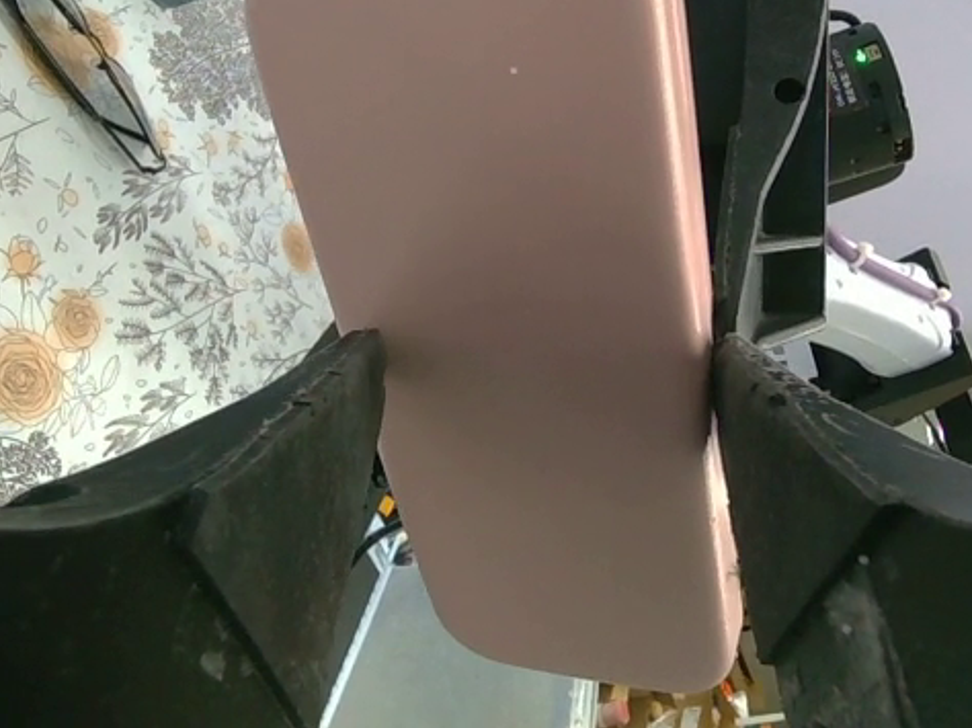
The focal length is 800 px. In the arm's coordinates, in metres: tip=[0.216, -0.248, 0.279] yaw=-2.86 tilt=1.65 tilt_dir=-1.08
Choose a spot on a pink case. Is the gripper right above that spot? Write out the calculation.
Pink case: at (474, 64)
Where the gripper would land: (465, 370)
Gap right in the picture ~ -0.054 m
Gap up in the picture ~ 0.007 m
Picture right, in the arm's axes = (cos(yaw), sin(yaw)) = (cos(-2.86), sin(-2.86)) = (-0.961, -0.278)
Picture up, in the arm's axes = (-sin(yaw), cos(yaw)) = (0.278, -0.961)
Move = gap right * picture right + gap up * picture up = -0.054 * (-0.961, -0.278) + 0.007 * (0.278, -0.961) = (0.054, 0.008) m
Target = tip + move = (0.216, -0.248) + (0.054, 0.008) = (0.270, -0.240) m
Length of the move = sqrt(0.054**2 + 0.008**2) = 0.055 m
Lined up (within 0.02 m)? 0.055 >= 0.02, so no
